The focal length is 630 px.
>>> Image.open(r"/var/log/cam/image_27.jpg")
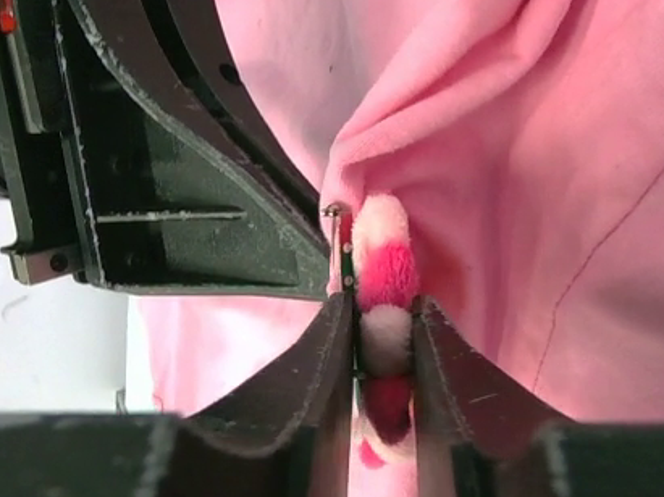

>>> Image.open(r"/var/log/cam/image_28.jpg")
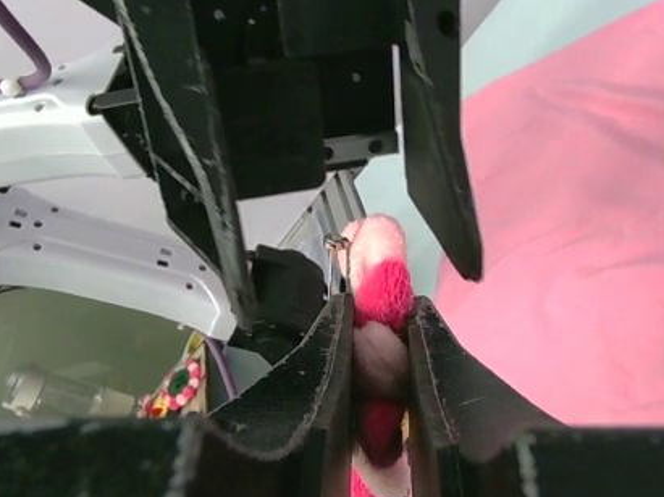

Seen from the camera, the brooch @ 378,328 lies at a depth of 5.0 inches.
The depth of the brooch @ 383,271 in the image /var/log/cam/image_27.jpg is 5.3 inches.
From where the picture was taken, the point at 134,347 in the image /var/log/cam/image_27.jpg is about 28.0 inches away.
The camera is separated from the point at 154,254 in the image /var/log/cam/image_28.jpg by 19.6 inches.
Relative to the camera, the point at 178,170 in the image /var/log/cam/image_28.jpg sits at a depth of 8.4 inches.
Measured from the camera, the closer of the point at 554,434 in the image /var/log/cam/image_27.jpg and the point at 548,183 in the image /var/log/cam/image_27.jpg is the point at 554,434 in the image /var/log/cam/image_27.jpg.
